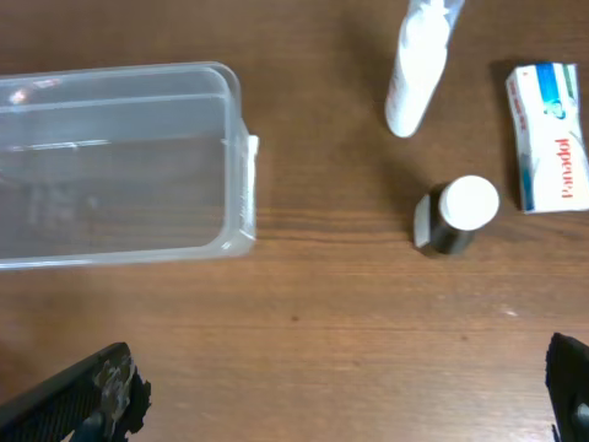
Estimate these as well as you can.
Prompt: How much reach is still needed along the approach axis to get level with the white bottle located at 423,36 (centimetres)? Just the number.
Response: 19.9

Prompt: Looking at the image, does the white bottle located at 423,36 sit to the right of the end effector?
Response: yes

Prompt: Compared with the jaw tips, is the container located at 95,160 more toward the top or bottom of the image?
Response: top

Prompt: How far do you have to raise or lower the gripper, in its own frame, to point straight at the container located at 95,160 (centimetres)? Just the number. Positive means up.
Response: -3.1

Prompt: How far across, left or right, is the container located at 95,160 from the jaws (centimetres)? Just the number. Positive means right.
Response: -21.6

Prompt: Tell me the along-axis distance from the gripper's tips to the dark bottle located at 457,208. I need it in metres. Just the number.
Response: 0.143

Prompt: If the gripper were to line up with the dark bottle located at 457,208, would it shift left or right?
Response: right

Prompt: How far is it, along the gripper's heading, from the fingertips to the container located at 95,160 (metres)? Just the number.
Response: 0.285

